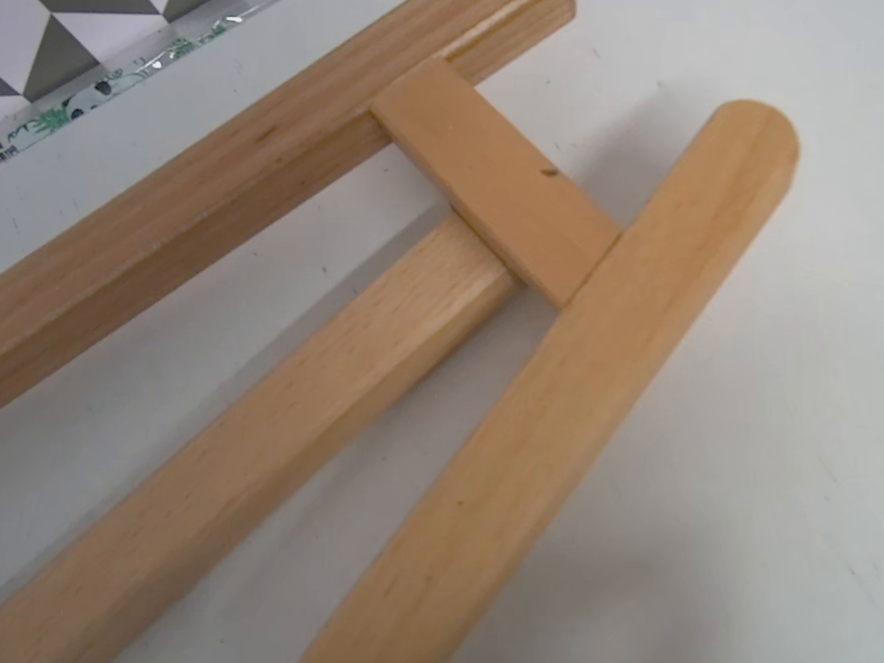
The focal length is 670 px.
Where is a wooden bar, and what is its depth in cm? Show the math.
Pixel: (373, 660)
Endpoints: (459, 452), (550, 518)
Apparent span = √((550 - 459)² + (518 - 452)²) = 112 px
Physical span ≈ 2.0 cm
Depth = focal length · physical span / apparent span = 670 · 2.0 / 112 = 12.0 cm
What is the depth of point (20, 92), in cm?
22.4
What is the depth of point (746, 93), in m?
0.178
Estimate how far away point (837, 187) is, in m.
0.165
